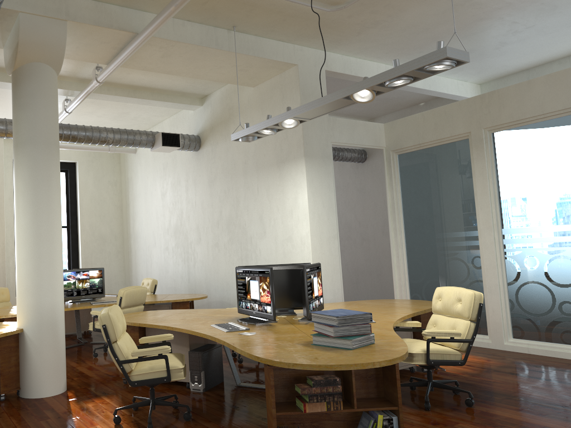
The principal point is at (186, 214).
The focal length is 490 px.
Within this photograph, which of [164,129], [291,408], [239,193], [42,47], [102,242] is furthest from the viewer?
[102,242]

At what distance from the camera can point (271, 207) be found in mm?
7760

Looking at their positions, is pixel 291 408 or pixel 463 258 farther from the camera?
pixel 463 258

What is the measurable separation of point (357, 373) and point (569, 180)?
171 inches

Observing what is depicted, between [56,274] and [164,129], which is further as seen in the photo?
[164,129]

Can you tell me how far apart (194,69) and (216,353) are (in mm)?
4058

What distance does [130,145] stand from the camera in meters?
8.96

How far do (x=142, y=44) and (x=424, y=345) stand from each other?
14.7ft

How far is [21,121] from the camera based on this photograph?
5.55m

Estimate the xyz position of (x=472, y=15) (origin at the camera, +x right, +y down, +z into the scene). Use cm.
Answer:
(381, -265, 659)

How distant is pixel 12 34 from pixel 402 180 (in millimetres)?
6034

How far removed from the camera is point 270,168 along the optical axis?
307 inches

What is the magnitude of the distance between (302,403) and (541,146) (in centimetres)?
508

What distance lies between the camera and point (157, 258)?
37.0 feet

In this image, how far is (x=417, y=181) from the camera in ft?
25.0

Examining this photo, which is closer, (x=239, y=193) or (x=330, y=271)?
(x=330, y=271)

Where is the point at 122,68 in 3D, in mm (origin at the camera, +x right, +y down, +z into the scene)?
(-1021, -2305, 7847)

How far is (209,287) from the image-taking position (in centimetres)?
936

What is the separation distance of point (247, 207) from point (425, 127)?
2964mm

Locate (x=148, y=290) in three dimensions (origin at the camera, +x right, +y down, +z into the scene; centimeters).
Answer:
(-76, 150, 970)

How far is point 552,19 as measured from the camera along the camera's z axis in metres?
6.83

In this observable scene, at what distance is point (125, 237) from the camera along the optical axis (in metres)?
12.9

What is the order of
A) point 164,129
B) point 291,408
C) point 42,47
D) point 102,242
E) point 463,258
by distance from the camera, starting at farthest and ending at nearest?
point 102,242 → point 164,129 → point 463,258 → point 42,47 → point 291,408
